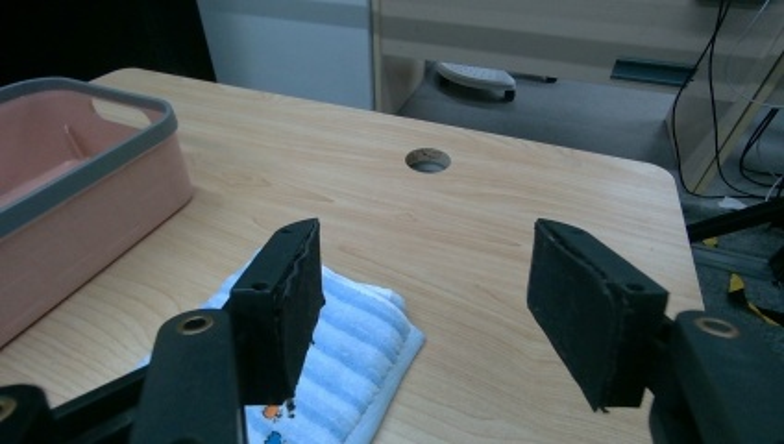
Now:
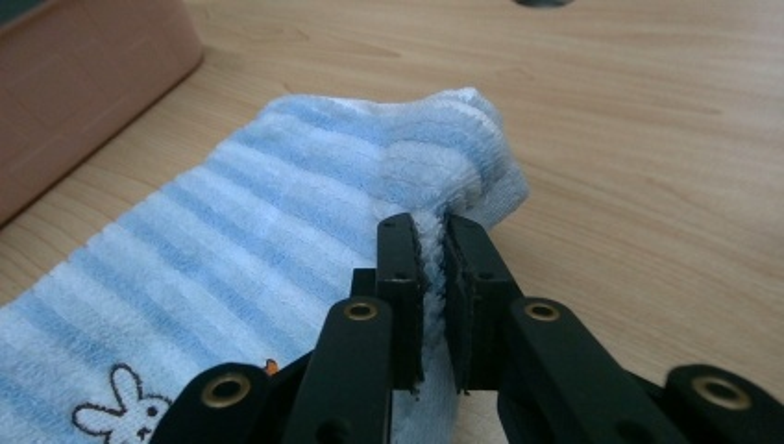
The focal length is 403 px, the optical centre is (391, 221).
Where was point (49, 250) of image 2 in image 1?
[78, 336]
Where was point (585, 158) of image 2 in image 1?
[442, 272]
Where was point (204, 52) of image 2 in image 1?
[193, 191]
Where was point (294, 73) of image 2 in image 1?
[260, 210]
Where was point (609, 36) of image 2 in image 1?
[464, 194]
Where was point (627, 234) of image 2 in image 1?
[461, 318]
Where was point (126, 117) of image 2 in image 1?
[136, 239]
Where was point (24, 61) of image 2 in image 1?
[86, 209]
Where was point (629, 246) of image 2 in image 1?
[461, 325]
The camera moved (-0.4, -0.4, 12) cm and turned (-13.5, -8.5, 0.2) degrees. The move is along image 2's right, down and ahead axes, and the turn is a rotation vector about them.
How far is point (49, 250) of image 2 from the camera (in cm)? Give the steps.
Same point in image 1: (78, 336)
Lens distortion: small
Corrected for the turn = (78, 336) rotated by (13.5, 8.5, -0.2) degrees = (174, 233)
Shift in x = 174 - 49 = 125 px
Pixels from centre = 174 - 391 = -217 px
Depth = (focal length · move right - pixels from centre · move ahead) / shift = (403 · (-0.4) - (-217) · 12) / 125 = (-161.2 - (-2604)) / 125 = 2442.8 / 125 = 19.5 cm
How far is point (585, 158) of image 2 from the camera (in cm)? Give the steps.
Same point in image 1: (442, 272)
Lens distortion: small
Corrected for the turn = (442, 272) rotated by (13.5, 8.5, -0.2) degrees = (504, 176)
Shift in x = 504 - 585 = -81 px
Pixels from centre = 504 - 391 = 113 px
Depth = (focal length · move right - pixels from centre · move ahead) / shift = (403 · (-0.4) - 113 · 12) / (-81) = (-161.2 - 1356) / (-81) = -1517.2 / (-81) = 18.7 cm
